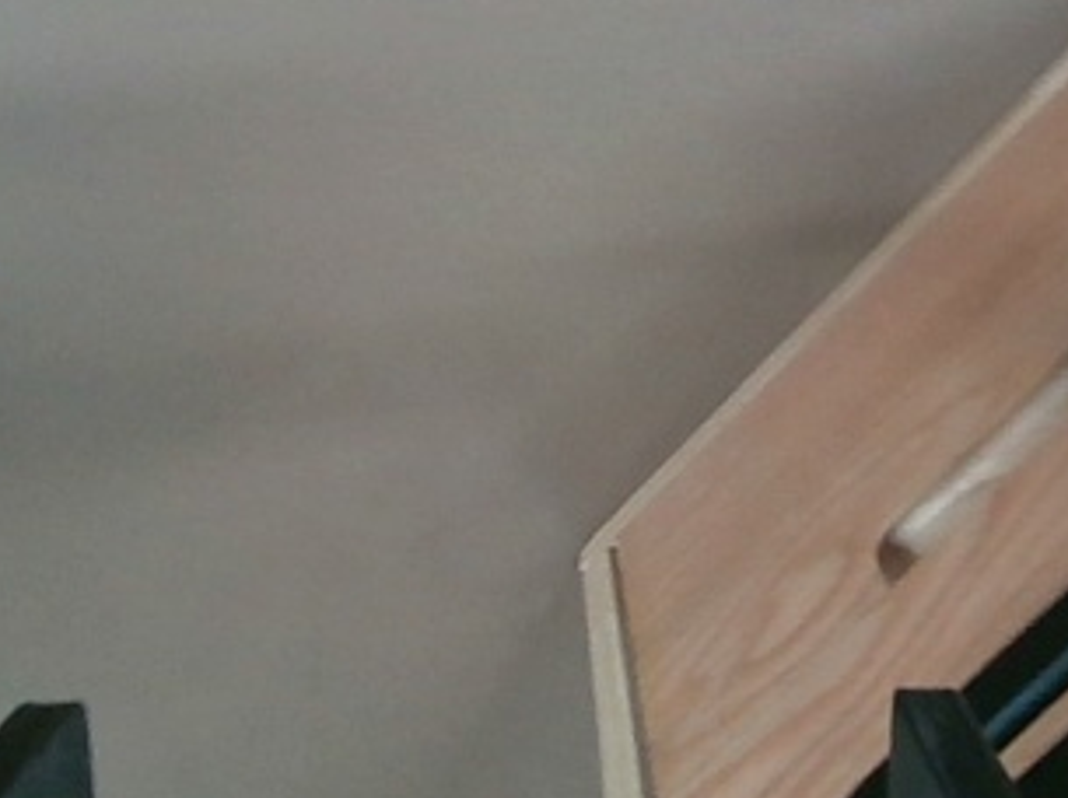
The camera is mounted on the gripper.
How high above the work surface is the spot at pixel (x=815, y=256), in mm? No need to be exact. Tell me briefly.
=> It's 0 millimetres up.
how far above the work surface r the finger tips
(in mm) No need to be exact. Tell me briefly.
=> The tips are 319 millimetres up.
